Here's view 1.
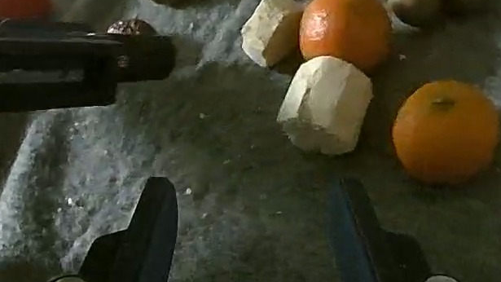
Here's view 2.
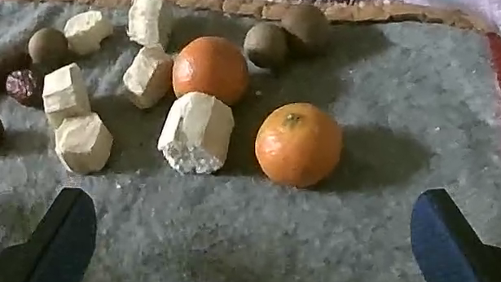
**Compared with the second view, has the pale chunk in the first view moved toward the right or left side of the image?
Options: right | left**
right

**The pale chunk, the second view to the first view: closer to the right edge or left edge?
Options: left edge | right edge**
right edge

